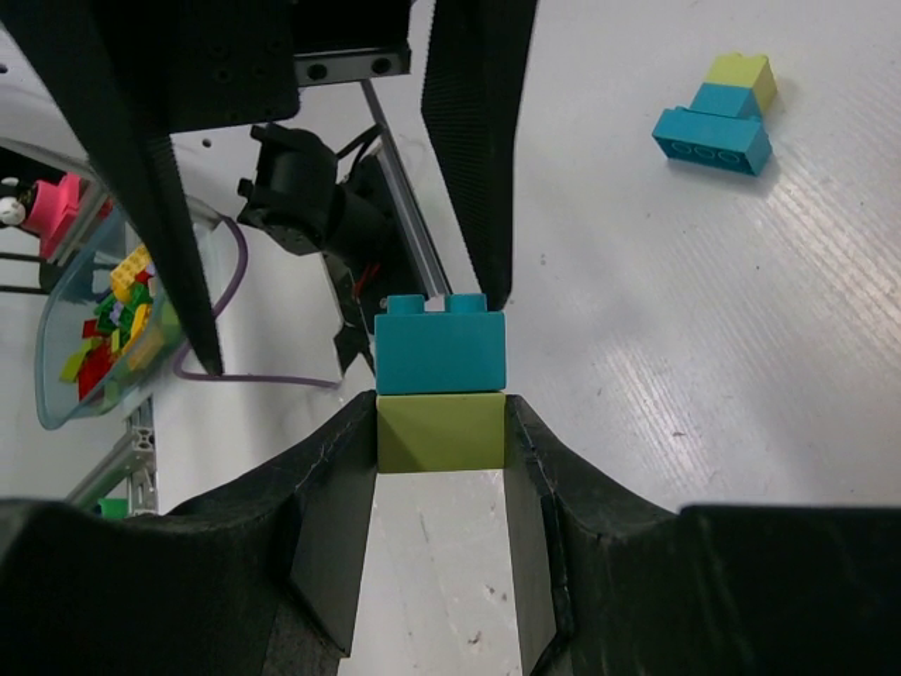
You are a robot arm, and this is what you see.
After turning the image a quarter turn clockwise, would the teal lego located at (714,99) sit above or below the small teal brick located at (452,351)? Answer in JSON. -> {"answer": "below"}
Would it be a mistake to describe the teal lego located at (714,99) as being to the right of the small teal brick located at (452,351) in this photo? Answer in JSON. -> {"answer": "no"}
